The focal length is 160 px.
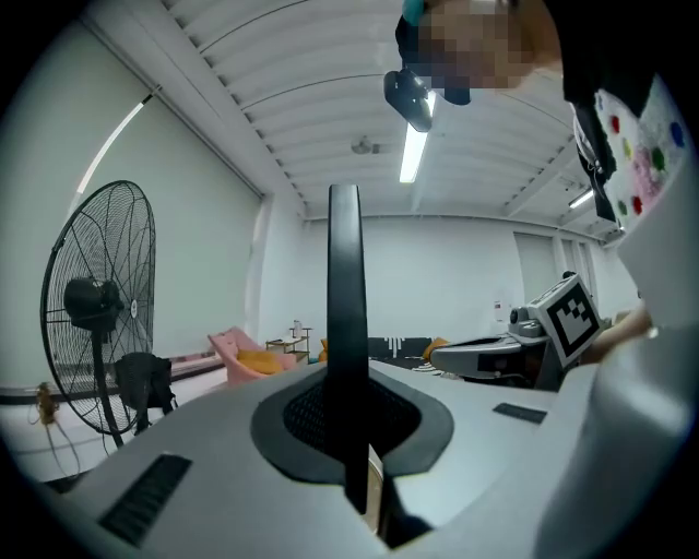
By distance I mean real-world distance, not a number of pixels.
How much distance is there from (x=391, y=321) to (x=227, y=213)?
2.628 m

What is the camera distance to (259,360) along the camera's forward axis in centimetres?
120.6

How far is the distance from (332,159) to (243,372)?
2.461m

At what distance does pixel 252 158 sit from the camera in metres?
1.453

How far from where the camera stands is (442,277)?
8.242ft

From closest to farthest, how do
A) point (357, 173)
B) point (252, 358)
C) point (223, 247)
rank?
1. point (252, 358)
2. point (223, 247)
3. point (357, 173)

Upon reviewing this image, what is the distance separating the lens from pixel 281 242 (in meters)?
2.250

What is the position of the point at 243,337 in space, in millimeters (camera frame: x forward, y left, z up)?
(1445, 1039, -566)

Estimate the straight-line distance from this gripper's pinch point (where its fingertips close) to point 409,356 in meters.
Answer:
2.632

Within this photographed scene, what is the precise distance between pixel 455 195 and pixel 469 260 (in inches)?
44.82

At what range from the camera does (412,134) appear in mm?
1121

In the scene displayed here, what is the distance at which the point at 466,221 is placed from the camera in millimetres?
2614

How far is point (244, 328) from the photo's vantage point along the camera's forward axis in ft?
5.639

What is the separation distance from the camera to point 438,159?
5.617ft

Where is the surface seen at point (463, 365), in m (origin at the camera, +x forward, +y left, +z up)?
(0.143, -0.123, -0.089)

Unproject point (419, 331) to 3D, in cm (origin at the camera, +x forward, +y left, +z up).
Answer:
(242.1, -114.2, -79.0)

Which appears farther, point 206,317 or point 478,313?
point 478,313

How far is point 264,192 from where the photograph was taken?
2.029 metres

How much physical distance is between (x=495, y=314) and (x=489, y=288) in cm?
56.4

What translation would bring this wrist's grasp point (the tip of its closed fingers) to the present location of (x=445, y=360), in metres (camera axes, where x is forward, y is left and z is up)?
(0.050, -0.102, -0.036)

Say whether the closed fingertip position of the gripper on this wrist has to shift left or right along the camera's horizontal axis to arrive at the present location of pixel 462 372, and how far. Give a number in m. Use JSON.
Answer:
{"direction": "right", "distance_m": 0.114}

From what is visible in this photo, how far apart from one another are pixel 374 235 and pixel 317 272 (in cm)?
118.4

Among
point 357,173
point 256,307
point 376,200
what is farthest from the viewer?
point 376,200

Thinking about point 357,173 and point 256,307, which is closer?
point 256,307

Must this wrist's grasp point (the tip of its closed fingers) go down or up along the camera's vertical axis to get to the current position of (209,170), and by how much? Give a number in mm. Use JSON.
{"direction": "up", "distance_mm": 1147}

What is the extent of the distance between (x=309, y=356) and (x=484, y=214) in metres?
4.019

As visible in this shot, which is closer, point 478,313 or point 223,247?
point 223,247
